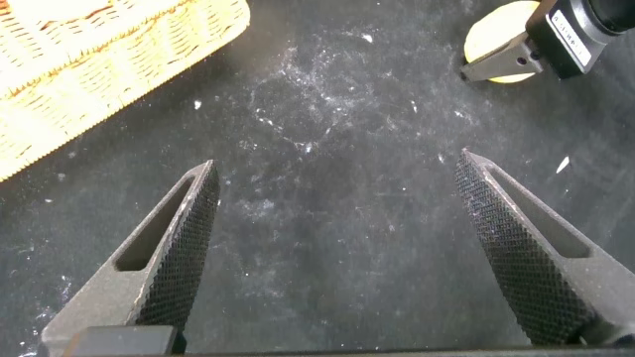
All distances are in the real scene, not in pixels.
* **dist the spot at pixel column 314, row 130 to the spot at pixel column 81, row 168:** 7 inches.
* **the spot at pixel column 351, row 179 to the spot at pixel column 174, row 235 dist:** 7 inches.
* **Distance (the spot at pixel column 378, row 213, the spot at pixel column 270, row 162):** 4 inches.
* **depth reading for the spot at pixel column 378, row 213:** 10 inches.
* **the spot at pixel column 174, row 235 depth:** 3 inches.
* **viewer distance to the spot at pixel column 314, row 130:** 10 inches.
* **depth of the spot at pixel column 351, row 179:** 10 inches.
